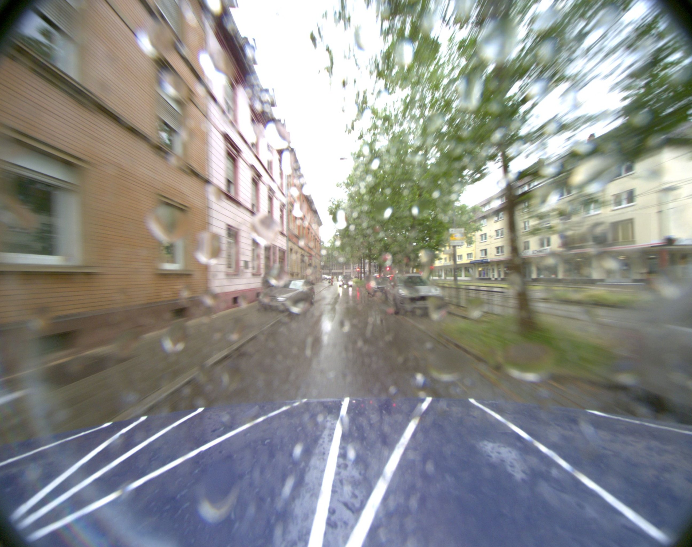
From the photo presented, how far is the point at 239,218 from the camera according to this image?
1119cm

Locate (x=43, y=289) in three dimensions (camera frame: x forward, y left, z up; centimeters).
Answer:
(385, 482, -21)

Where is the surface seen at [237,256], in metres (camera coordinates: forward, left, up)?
(10.93, 4.93, 0.87)

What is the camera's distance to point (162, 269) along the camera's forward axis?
22.0 feet

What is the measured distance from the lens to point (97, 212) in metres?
4.73

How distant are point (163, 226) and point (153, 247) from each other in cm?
94

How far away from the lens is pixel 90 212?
15.1ft

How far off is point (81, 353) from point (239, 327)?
11.4 feet

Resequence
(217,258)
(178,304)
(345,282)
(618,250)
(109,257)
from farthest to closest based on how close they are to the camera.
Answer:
1. (345,282)
2. (618,250)
3. (217,258)
4. (178,304)
5. (109,257)

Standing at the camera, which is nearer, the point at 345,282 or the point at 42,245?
the point at 42,245

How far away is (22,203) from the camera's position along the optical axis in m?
4.21

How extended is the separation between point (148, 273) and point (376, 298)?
1332 cm

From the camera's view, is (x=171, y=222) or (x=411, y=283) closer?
(x=171, y=222)

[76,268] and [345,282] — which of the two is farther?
[345,282]

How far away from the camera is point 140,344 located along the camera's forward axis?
215 inches

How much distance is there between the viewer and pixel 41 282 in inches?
148

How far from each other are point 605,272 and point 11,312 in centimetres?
3686

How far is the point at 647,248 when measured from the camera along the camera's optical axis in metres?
20.2

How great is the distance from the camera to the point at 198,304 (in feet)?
25.6

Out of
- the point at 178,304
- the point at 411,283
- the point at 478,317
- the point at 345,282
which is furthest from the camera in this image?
the point at 345,282

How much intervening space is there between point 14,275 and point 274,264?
13.7 meters

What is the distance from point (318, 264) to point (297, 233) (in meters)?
19.3

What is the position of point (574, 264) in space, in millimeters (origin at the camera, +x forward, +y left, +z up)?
(28076, -26299, 1314)
